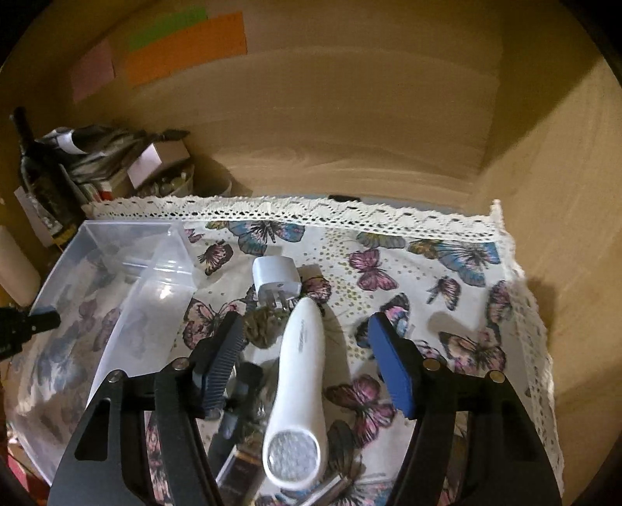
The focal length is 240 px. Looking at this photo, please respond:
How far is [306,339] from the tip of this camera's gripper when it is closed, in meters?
0.042

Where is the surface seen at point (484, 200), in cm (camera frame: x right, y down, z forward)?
(23.9, -7.7, 24.7)

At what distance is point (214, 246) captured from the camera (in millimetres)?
252

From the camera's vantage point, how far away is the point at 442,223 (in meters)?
0.246

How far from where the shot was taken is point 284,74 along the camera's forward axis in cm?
22.5

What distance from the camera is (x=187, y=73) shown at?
22.3 centimetres

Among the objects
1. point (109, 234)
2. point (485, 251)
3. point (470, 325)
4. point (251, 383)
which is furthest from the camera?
point (485, 251)

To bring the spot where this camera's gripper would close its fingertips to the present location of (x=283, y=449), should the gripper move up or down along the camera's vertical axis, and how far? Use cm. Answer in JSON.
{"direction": "down", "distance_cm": 7.4}

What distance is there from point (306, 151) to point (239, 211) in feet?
0.395

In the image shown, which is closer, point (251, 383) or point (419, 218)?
point (251, 383)

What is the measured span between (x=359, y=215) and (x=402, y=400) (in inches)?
8.75

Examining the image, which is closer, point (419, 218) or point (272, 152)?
point (419, 218)

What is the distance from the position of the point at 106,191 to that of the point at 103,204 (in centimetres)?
2.6

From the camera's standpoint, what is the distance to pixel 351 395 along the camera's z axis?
15.4cm

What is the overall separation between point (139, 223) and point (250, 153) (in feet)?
0.632

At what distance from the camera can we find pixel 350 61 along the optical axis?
20.2cm

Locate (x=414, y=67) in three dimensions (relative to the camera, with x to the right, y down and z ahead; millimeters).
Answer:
(126, -219, 189)

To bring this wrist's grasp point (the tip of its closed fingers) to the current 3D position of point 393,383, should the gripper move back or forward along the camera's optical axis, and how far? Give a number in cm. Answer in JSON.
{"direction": "back", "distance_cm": 5.5}

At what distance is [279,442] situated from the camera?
10.9cm

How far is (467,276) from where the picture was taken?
212 millimetres

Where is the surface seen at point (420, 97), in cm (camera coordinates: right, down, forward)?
(13.8, -19.2, 21.6)

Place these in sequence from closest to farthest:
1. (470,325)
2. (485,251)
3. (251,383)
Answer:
(251,383) → (470,325) → (485,251)

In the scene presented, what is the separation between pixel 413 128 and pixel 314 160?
0.141 metres

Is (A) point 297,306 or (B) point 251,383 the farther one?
(A) point 297,306

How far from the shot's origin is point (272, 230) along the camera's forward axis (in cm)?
26.6

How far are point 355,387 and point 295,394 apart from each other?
5.1cm

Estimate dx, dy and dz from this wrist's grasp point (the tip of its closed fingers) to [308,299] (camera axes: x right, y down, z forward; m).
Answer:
(0.002, -0.002, 0.071)
